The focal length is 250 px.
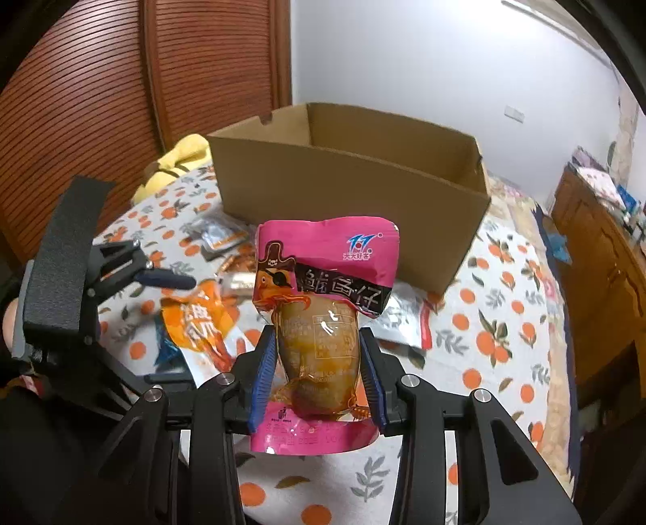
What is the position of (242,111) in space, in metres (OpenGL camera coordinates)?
(-0.353, 0.745, -0.979)

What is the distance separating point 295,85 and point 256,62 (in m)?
1.237

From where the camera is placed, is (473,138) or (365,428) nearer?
(365,428)

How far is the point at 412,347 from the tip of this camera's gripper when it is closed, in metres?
0.117

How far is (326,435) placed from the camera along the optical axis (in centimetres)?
8.6

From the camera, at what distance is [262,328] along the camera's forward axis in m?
0.217

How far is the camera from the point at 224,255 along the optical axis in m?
0.282

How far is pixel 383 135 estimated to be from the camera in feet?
1.198

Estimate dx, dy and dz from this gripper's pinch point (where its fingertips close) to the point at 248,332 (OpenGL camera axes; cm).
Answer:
(-6.2, -2.3, -8.4)

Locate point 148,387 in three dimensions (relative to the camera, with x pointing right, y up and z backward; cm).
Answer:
(-11.5, -8.2, -12.7)

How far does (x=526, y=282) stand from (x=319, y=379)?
1.066 ft

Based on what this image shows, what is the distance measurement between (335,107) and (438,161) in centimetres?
20.0

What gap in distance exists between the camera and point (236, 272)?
0.845 ft

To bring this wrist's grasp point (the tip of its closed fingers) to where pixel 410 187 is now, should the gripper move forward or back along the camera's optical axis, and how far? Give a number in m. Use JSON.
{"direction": "forward", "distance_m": 0.051}

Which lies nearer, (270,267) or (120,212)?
(270,267)

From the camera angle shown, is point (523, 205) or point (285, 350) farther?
point (523, 205)

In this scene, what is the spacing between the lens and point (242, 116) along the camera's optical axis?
0.996 meters

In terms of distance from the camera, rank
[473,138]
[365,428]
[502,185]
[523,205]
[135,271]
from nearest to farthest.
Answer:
1. [365,428]
2. [135,271]
3. [473,138]
4. [523,205]
5. [502,185]

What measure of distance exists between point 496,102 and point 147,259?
2218mm

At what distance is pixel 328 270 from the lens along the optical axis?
0.110 meters

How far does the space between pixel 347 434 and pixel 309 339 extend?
4.6cm

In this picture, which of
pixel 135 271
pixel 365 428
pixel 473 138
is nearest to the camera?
pixel 365 428

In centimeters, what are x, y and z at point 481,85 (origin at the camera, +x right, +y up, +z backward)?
(124.3, 137.1, -117.1)

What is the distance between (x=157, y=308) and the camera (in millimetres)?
227

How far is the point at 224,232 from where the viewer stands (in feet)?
0.968

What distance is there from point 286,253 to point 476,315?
21.9 cm

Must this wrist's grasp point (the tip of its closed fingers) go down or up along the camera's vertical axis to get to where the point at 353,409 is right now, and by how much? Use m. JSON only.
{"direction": "down", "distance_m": 0.024}
